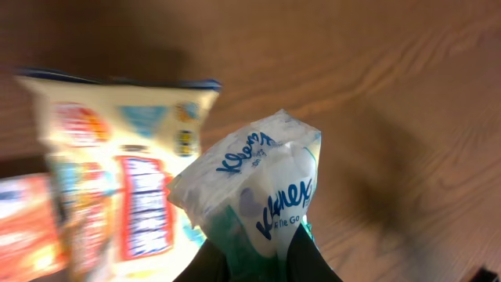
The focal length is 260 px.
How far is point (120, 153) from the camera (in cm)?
19.3
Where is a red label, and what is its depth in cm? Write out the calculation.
Location: (149, 216)
Opposite edges: (145, 158), (148, 255)
Span in the image = √((148 − 145)² + (255 − 158)²) = 97 px
True span ≈ 7.2 cm
Depth = focal length × true span / span in the image = 260 × 7.2 / 97 = 19.3 cm
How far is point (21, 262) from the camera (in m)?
0.17
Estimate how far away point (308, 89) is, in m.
0.32
